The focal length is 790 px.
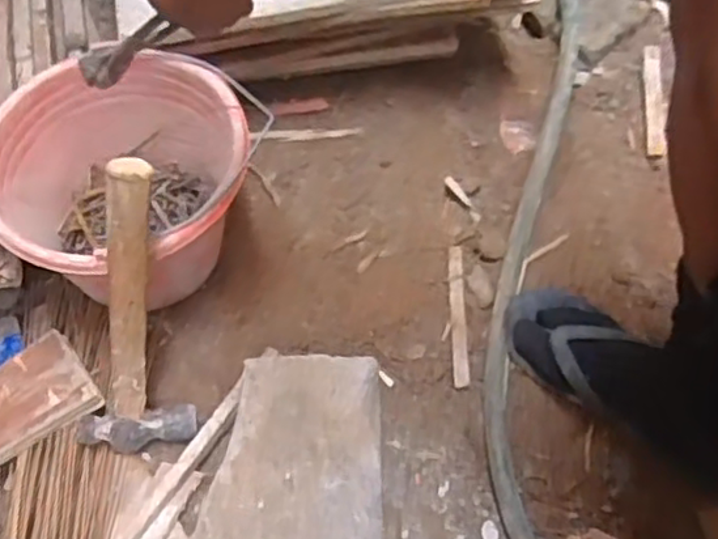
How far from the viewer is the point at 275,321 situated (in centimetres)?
83.4

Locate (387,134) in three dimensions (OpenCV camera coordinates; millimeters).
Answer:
(31, -159, 983)

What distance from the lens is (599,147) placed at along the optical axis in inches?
39.68

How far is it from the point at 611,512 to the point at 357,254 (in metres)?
0.370

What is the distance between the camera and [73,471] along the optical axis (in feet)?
2.380

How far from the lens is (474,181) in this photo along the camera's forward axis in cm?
97.6

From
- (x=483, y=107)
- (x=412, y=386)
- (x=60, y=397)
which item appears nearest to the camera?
(x=60, y=397)

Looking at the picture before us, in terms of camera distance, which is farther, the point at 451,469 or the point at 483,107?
the point at 483,107

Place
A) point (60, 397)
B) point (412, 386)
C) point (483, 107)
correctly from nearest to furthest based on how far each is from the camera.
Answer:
point (60, 397) < point (412, 386) < point (483, 107)

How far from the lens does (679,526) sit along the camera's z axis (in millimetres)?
749

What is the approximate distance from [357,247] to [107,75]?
0.373m

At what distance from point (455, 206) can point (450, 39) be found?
18.7 centimetres

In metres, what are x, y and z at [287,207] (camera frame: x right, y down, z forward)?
(-0.084, -0.068, 0.901)

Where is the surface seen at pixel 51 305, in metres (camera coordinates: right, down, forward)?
(-0.337, 0.039, 0.832)

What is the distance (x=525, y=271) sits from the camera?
2.967 feet

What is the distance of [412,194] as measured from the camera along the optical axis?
0.951 metres

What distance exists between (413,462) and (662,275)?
1.146ft

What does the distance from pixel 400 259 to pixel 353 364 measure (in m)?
0.221

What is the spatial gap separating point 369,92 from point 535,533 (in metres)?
0.551

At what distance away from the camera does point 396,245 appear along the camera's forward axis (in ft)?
2.918

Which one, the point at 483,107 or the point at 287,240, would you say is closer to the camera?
the point at 287,240

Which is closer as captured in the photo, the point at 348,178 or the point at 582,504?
the point at 582,504

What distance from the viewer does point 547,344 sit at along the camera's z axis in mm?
827
